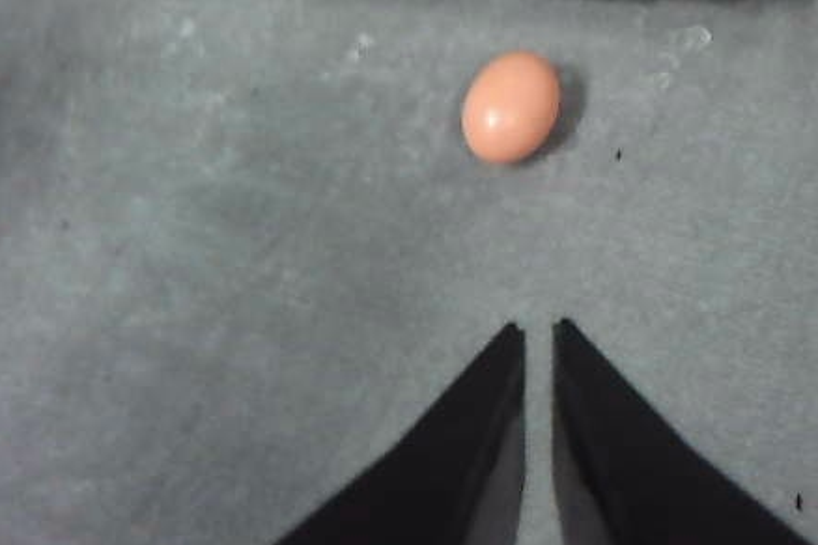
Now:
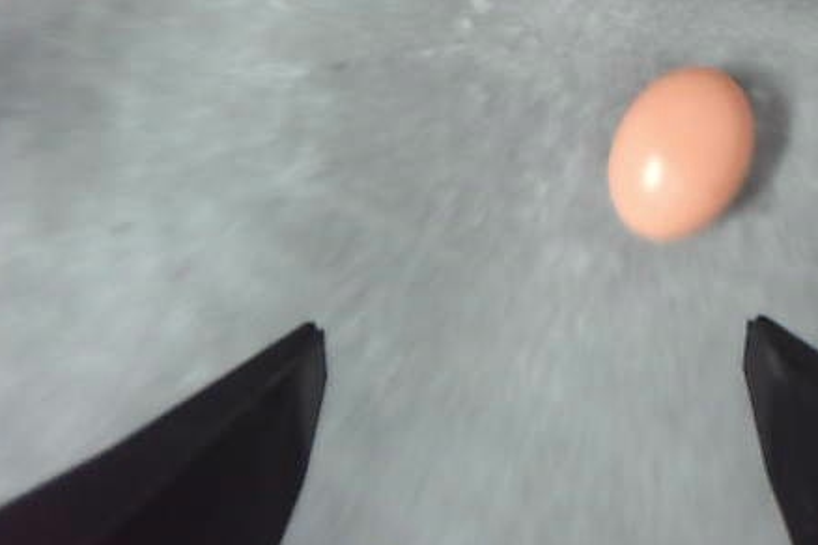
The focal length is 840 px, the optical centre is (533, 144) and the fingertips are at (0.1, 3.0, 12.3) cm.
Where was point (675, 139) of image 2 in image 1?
[506, 94]
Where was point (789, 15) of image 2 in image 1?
[583, 30]
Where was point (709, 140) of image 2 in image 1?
[530, 94]
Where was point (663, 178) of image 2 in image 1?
[500, 119]
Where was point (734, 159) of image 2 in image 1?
[548, 106]
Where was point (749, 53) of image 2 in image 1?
[558, 54]
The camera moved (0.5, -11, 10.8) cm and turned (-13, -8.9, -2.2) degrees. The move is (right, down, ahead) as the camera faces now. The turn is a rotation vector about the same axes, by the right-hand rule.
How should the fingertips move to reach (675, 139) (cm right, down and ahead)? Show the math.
Same point in image 1: (506, 94)
Lens distortion: small
Without the rotation = (506, 94) rotated by (13, 8.9, 2.2) degrees = (645, -103)
Parallax in y = -103 - 139 = -242 px
Pixels from centre = -103 - 144 = -247 px
Depth = (focal length * move down - pixels from centre * move ahead) / parallax = (840 * (-11) - (-247) * 10.8) / (-242) = (-9240 - (-2667.6)) / (-242) = -6572.4 / (-242) = 27.2 cm
Right of the camera = (x - centre x) * depth / focal length = (675 - 533) * 27.2 / 840 = 4.6 cm
Down from the camera = (y - centre y) * depth / focal length = (139 - 144) * 27.2 / 840 = -0.2 cm
From the fingertips = (right, down, depth) - fingertips = (4.6, -0.2, 27.2) - (0.1, 3.0, 12.3) = (4.5, -3.2, 14.9) cm
If I closed now, would that point be between the fingertips? no
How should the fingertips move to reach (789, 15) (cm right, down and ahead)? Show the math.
Same point in image 1: (583, 30)
Lens distortion: small
Without the rotation = (583, 30) rotated by (13, 8.9, 2.2) degrees = (733, -174)
Parallax in y = -174 - 15 = -189 px
Pixels from centre = -174 - 144 = -318 px
Depth = (focal length * move down - pixels from centre * move ahead) / parallax = (840 * (-11) - (-318) * 10.8) / (-189) = (-9240 - (-3434.4)) / (-189) = -5805.6 / (-189) = 30.7 cm
Right of the camera = (x - centre x) * depth / focal length = (789 - 533) * 30.7 / 840 = 9.4 cm
Down from the camera = (y - centre y) * depth / focal length = (15 - 144) * 30.7 / 840 = -4.7 cm
From the fingertips = (right, down, depth) - fingertips = (9.4, -4.7, 30.7) - (0.1, 3.0, 12.3) = (9.3, -7.7, 18.4) cm
If I closed now, would that point be between the fingertips? no
